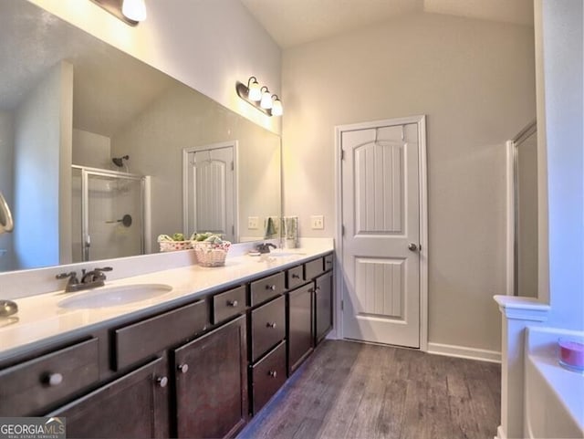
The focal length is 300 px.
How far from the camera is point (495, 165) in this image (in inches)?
91.7

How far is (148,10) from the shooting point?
5.22ft

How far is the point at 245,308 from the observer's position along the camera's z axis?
1463mm

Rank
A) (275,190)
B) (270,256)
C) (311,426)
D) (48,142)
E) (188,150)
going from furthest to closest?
(275,190) > (270,256) > (188,150) > (311,426) > (48,142)

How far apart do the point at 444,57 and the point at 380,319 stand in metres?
2.27

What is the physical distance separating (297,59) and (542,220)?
2.53 meters

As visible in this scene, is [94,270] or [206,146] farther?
[206,146]

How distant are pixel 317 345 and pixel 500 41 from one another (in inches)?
107

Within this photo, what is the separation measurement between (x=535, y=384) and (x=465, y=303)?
125cm

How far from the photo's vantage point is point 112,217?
146cm

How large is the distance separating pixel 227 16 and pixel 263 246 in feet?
5.85

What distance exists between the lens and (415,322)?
8.35 feet

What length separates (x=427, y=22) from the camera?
2531 millimetres

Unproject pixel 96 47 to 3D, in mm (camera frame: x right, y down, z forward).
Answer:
(-876, -772, 1354)

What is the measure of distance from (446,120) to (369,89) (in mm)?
715

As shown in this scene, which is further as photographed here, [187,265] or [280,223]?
[280,223]

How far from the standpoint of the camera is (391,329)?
2.62 m

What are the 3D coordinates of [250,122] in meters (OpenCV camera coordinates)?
(-0.35, -0.82, 2.57)

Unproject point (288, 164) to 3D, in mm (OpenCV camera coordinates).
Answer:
(-32, -546, 3016)

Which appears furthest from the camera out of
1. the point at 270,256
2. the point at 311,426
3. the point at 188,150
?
the point at 270,256

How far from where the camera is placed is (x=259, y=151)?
273 cm

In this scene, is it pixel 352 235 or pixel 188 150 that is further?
pixel 352 235

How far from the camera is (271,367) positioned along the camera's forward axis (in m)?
1.67
